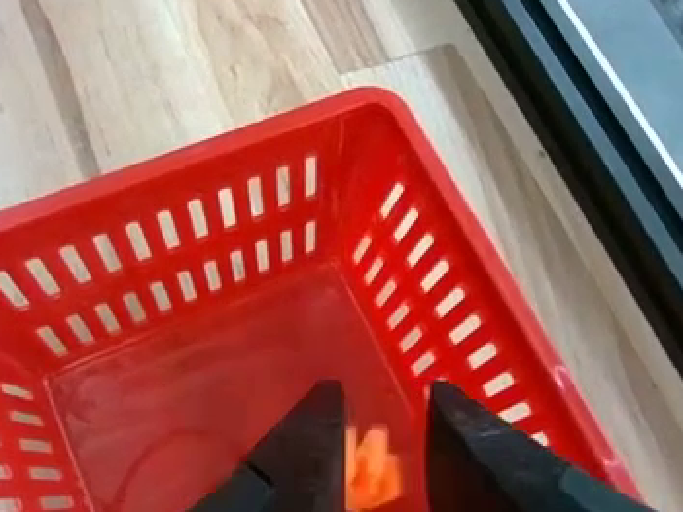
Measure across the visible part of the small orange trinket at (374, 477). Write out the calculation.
Actual size: about 2.0 cm
Endpoints: (371, 429), (376, 509)
Size in the image = sqrt((376 - 371)^2 + (509 - 429)^2) = 80 px
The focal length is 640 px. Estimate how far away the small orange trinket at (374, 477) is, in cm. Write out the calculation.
Depth = focal length * actual size / size in the image = 640 * 2.0 / 80 = 16.0 cm
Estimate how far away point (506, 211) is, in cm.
20.0
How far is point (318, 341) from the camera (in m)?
0.176
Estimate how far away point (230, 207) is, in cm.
16.8
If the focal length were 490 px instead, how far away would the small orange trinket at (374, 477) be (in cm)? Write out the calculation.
Depth = focal length * actual size / size in the image = 490 * 2.0 / 80 = 12.2 cm
